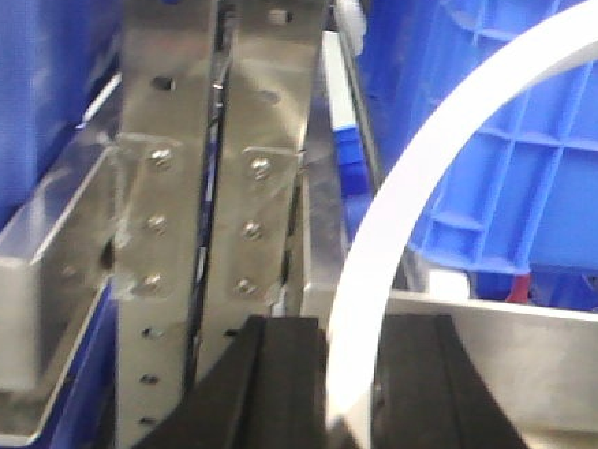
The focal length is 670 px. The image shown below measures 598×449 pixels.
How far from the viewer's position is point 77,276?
14.50 inches

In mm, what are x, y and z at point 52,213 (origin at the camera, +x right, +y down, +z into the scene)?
(-117, -6, 330)

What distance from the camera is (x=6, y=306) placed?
1.011 feet

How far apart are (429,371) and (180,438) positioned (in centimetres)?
3.4

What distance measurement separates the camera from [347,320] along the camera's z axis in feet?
0.351

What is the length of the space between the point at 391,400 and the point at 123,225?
343 mm

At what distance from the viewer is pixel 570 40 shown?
0.373 ft

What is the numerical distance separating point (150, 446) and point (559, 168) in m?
0.322

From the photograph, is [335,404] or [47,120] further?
[47,120]

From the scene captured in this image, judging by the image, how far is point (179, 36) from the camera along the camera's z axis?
33.8 centimetres

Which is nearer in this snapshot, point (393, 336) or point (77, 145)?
point (393, 336)

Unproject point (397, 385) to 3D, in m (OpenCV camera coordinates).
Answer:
(0.013, 0.021, 0.092)

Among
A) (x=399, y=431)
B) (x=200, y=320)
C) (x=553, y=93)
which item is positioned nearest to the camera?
(x=399, y=431)

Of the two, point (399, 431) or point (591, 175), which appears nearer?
point (399, 431)

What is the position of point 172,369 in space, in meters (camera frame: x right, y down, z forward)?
(-0.089, 0.102, 0.494)

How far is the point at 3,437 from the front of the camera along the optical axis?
34.4 cm

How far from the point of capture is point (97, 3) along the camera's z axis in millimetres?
406

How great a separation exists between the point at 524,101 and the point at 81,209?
0.760ft

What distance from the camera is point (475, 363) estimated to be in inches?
13.95

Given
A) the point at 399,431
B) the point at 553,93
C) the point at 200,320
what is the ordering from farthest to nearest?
the point at 200,320 → the point at 553,93 → the point at 399,431

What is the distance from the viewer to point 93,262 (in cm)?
39.4

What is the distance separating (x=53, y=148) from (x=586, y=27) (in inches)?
12.40

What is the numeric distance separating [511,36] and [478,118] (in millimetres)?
226
